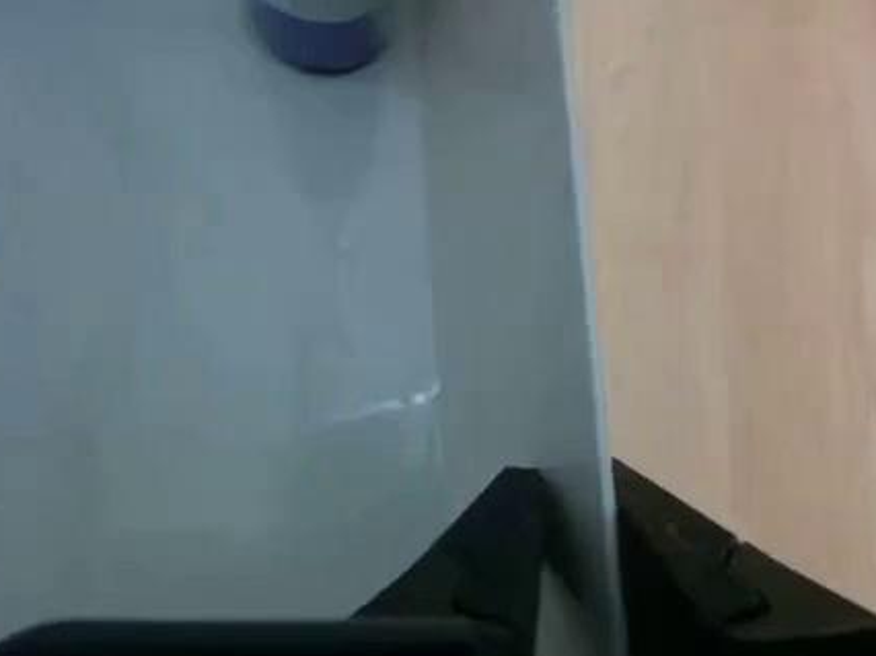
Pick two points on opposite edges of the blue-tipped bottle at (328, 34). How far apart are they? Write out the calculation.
Real size ~ 2.7 cm
Edge pixels: (260, 34), (381, 34)
Apparent size = 381 - 260 = 121 px
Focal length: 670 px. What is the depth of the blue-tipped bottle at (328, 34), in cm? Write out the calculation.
Distance from the camera = focal length * real size / apparent size = 670 * 2.7 / 121 = 15.0 cm
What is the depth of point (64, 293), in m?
0.139
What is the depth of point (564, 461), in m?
0.101
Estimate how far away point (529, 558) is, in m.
0.073
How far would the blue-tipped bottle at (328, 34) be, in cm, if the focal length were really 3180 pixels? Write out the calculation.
Distance from the camera = focal length * real size / apparent size = 3180 * 2.7 / 121 = 71.0 cm
